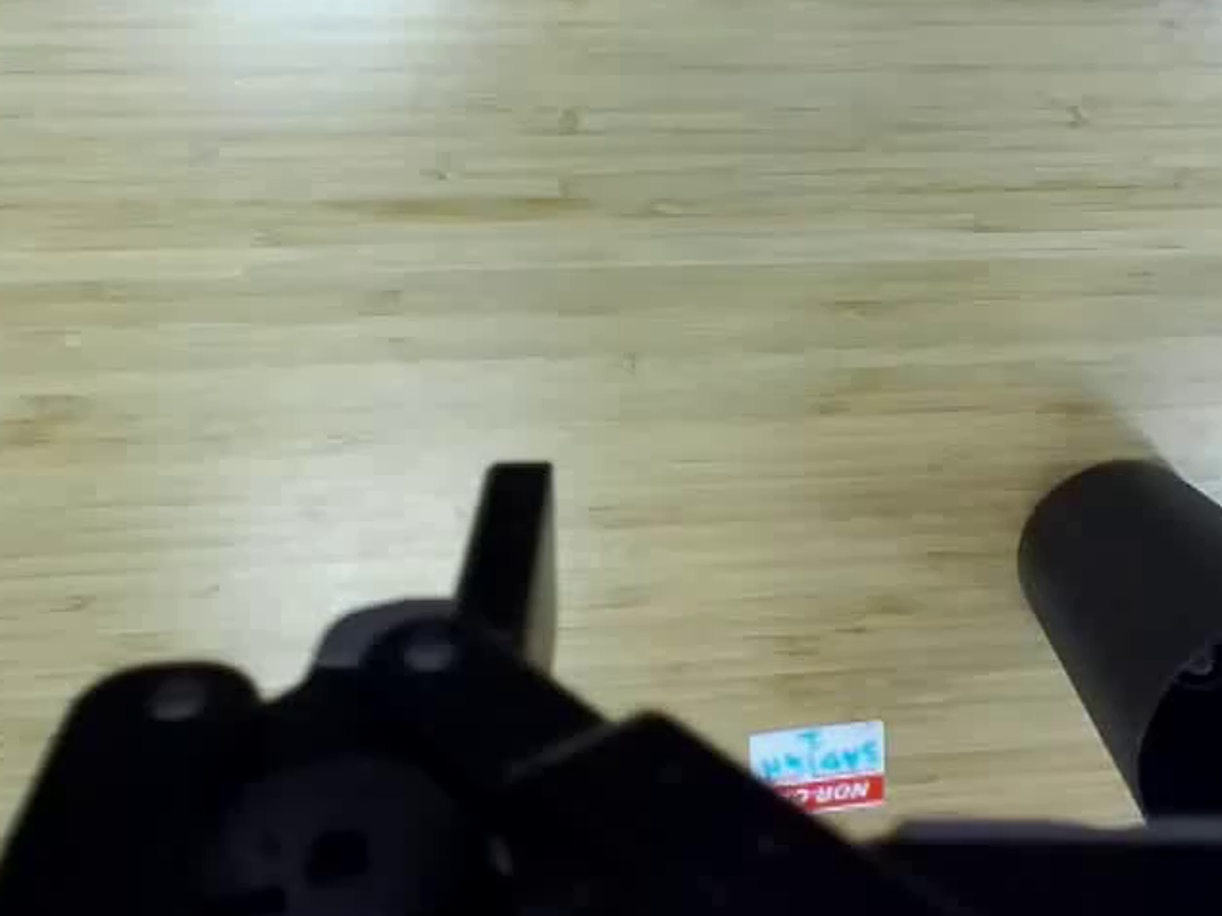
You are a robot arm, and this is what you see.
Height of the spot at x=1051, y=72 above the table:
0.0 cm
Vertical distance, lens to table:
43.6 cm
